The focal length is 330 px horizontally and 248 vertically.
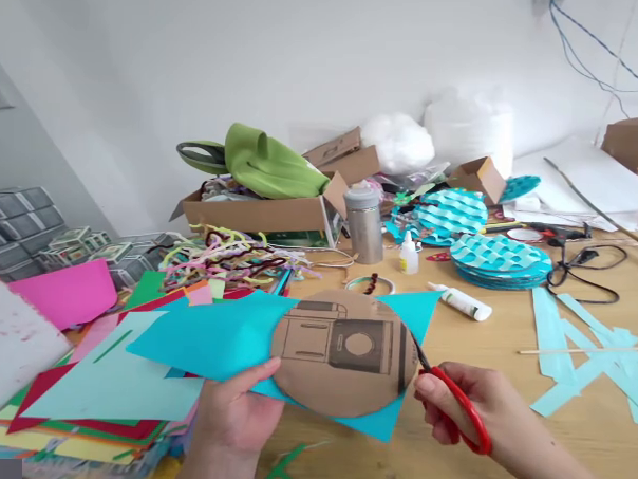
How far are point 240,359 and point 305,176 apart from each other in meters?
0.47

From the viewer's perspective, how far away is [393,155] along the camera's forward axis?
92.6 cm

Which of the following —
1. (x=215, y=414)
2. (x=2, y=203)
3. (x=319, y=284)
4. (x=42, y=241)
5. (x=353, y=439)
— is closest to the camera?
(x=215, y=414)

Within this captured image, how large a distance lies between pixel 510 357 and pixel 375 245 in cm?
33.9

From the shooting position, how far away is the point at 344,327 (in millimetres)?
334

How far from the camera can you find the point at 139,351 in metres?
0.39

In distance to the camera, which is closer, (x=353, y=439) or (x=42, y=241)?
(x=353, y=439)

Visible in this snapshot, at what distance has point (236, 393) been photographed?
30.4 centimetres

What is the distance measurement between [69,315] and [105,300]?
6.2cm

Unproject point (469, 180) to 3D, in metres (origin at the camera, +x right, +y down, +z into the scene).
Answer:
(0.389, -0.200, 0.809)

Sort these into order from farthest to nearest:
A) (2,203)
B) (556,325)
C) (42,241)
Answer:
(42,241), (2,203), (556,325)

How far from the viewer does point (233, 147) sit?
0.60 meters

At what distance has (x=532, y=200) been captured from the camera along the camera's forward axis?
811mm

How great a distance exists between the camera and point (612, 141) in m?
0.89

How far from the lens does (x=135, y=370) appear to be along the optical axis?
505mm

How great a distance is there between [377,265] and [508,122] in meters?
0.73

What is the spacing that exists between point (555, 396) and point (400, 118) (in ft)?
3.17

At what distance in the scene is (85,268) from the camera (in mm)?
741

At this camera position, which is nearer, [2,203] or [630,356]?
[630,356]

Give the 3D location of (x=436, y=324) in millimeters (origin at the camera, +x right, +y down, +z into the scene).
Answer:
(178, 167, 491)

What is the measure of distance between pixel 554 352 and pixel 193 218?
2.383ft

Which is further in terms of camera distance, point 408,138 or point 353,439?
point 408,138

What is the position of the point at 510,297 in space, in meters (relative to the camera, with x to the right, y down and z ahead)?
(0.315, 0.125, 0.525)
